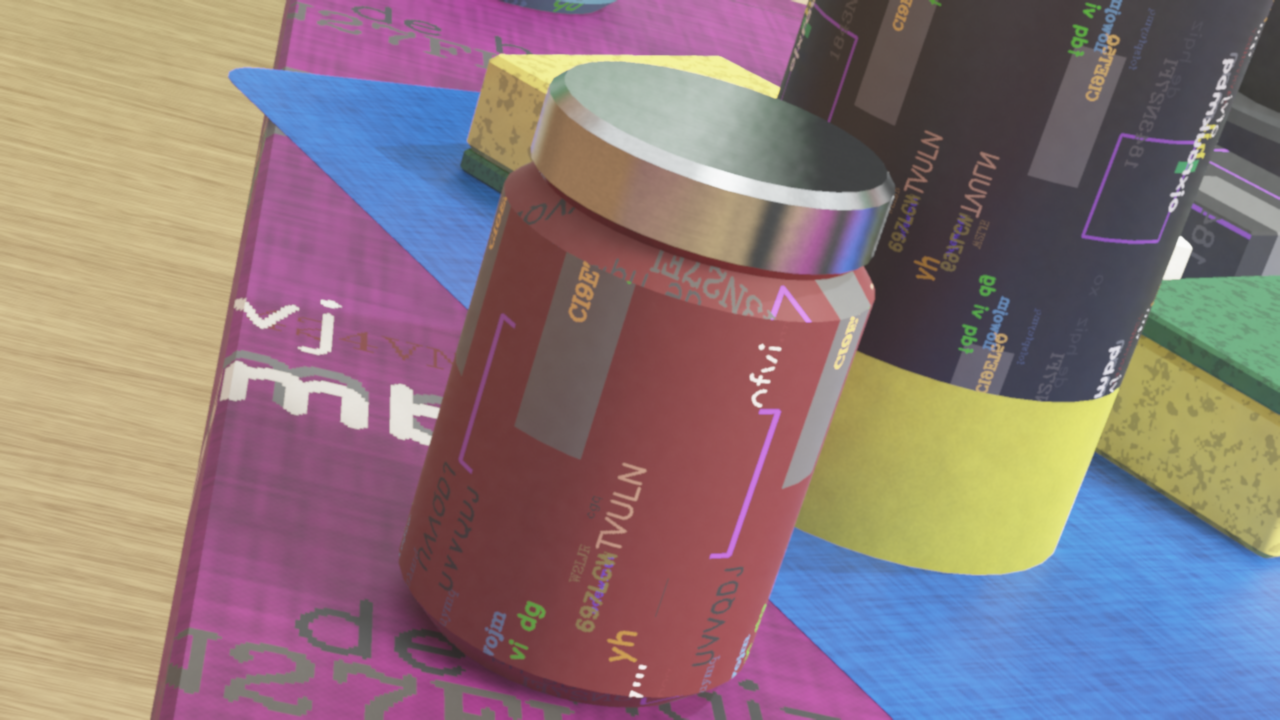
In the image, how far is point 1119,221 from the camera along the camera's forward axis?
47.2 cm

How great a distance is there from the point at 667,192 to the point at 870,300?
4.6cm

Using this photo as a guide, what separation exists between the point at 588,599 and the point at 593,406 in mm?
33

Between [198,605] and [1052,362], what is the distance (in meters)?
0.179

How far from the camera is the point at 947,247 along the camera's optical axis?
18.45 inches

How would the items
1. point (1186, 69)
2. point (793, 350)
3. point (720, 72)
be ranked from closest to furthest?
point (793, 350) < point (1186, 69) < point (720, 72)

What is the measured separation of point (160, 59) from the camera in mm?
3185

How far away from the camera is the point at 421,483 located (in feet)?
1.352

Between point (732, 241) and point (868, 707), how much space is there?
0.342ft

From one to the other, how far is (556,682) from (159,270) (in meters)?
2.197

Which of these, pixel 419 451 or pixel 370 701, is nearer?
pixel 370 701

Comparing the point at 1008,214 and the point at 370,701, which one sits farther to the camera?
the point at 1008,214

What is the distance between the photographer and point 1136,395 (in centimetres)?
57.5

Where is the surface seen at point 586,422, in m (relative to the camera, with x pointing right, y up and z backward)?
(-0.008, -0.010, -0.381)

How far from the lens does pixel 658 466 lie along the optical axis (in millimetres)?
382

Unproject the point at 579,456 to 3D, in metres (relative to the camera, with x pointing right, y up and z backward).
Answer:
(-0.009, -0.015, -0.383)

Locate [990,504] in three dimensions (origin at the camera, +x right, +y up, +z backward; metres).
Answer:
(0.071, -0.029, -0.492)

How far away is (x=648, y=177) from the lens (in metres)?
0.370

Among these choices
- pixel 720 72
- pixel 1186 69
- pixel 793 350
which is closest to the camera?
pixel 793 350

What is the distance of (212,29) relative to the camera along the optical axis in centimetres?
337.6

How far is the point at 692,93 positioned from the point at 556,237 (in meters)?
0.043

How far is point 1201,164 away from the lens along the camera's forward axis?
48.3cm

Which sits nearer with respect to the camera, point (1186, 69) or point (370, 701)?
point (370, 701)
